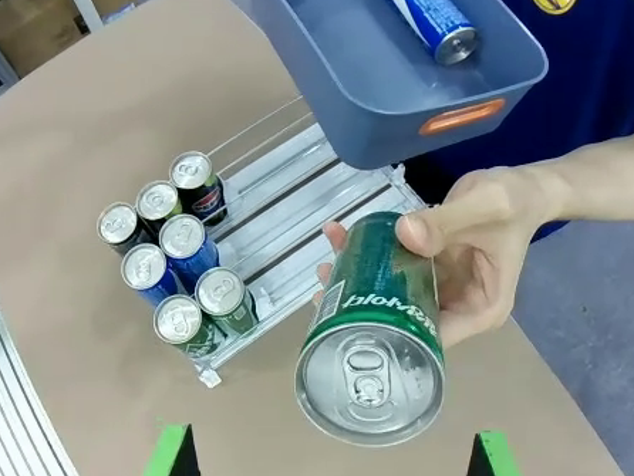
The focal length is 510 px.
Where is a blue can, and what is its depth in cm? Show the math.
Pixel: (191, 250)
Endpoints: (171, 262), (210, 239)
Size in the image = √((210 − 171)² + (262 − 239)²) = 45 px
True size ≈ 5.0 cm
Depth = focal length × true size / size in the image = 510 × 5.0 / 45 = 56.7 cm
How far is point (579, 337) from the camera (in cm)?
155.8
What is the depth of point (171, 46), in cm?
79.0
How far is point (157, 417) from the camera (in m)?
0.628
